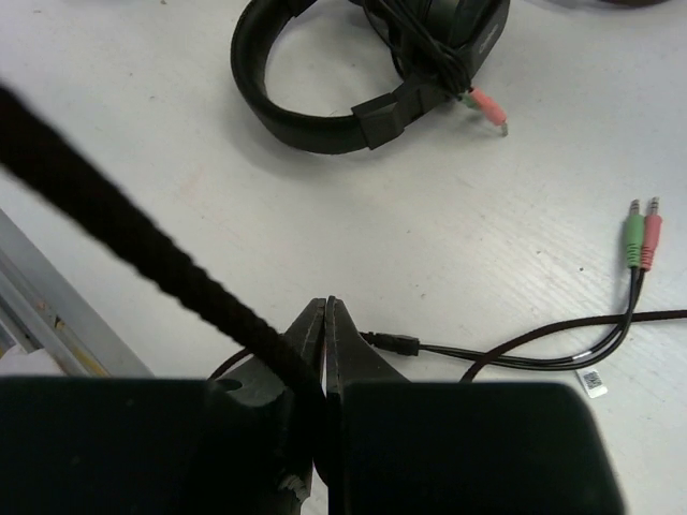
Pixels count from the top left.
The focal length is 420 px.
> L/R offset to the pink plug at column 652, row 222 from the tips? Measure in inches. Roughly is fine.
7 inches to the right.
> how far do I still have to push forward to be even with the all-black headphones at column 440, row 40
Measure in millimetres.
About 164 millimetres.
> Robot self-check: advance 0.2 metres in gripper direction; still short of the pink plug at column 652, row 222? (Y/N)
N.
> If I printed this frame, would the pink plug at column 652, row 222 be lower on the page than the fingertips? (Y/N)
N.
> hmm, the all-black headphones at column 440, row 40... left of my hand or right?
Right.
